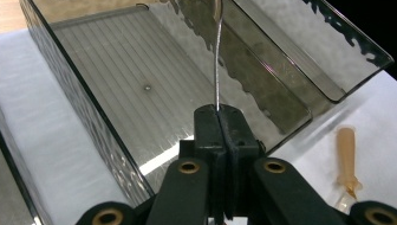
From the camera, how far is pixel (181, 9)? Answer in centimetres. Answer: 30.0 centimetres
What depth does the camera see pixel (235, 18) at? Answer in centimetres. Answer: 28.3 centimetres
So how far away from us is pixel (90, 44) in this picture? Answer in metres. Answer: 0.285 metres
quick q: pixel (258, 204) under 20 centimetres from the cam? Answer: Yes
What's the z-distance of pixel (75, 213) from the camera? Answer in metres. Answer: 0.197 metres
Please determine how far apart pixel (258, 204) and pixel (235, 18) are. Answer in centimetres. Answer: 24.9 centimetres
